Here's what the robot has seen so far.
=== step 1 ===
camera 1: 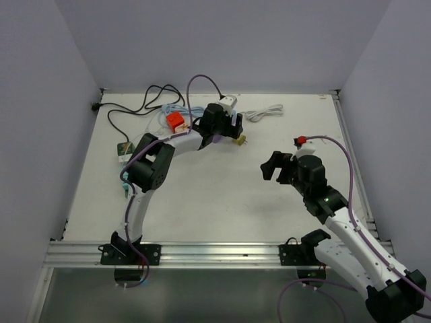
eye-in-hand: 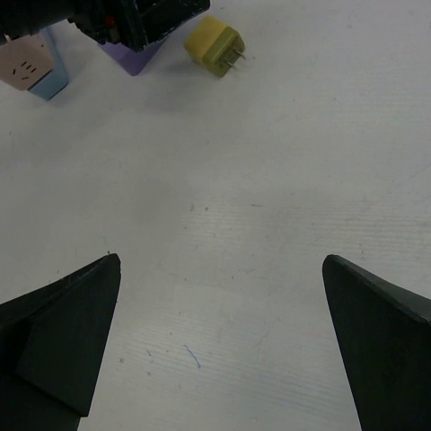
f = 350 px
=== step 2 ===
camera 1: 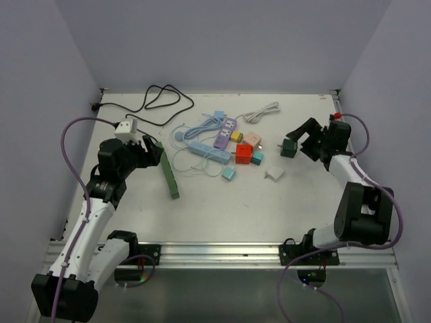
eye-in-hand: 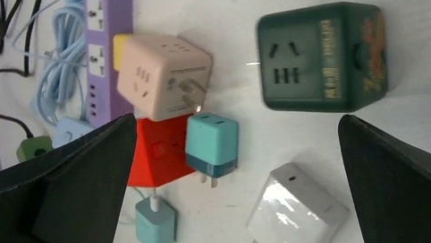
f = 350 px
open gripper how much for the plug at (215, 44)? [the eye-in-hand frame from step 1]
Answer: The true width of the plug at (215, 44) is 48 millimetres.
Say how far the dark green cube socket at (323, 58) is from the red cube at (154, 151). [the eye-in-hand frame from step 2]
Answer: The dark green cube socket at (323, 58) and the red cube at (154, 151) sit about 177 millimetres from each other.
